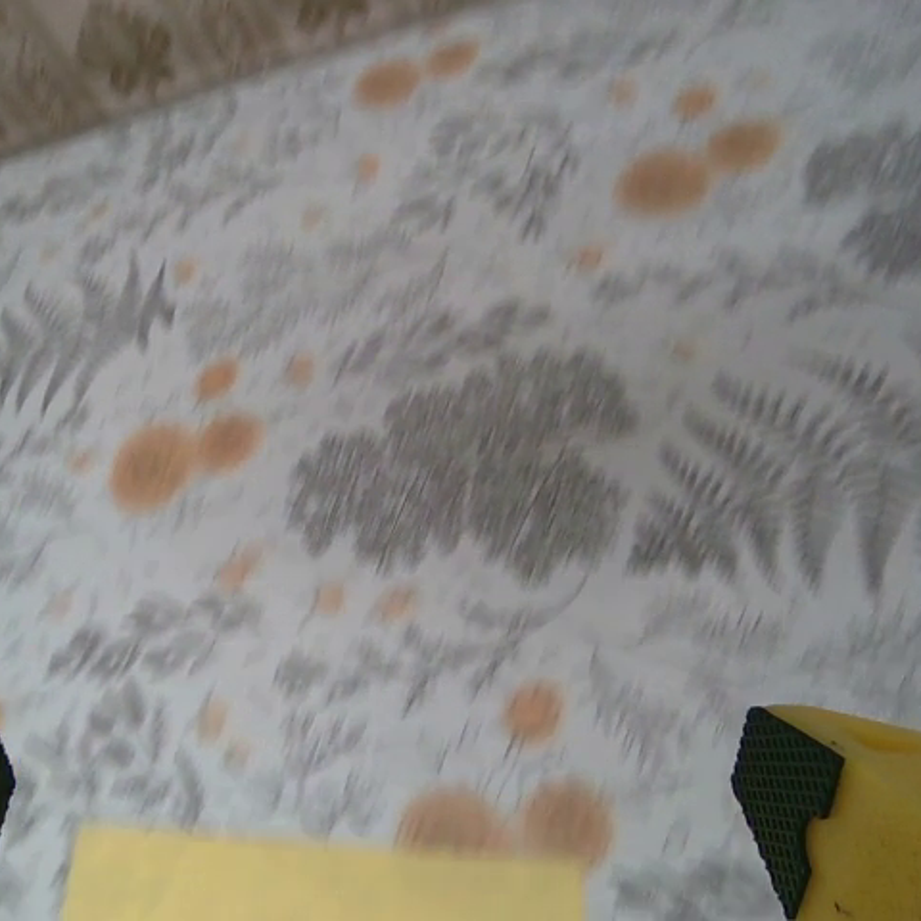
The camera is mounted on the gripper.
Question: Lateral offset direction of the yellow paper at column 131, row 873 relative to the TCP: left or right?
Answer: left

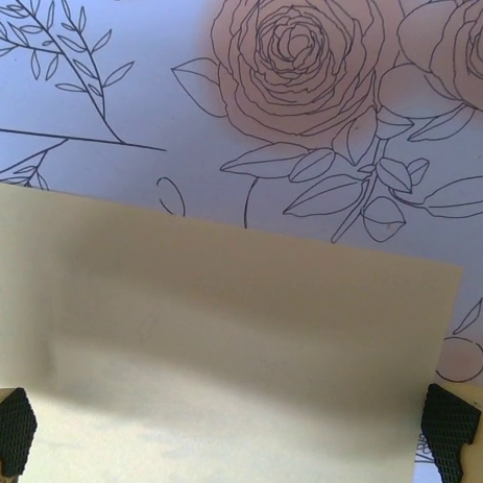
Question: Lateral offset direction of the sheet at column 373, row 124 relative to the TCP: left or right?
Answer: right

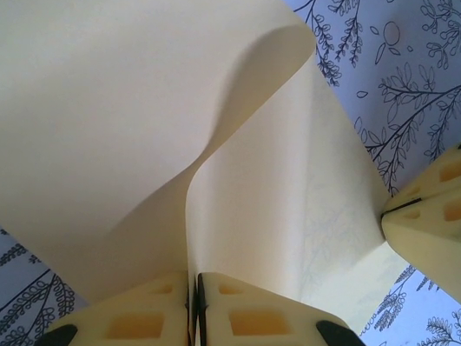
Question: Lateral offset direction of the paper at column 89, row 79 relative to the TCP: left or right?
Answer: left

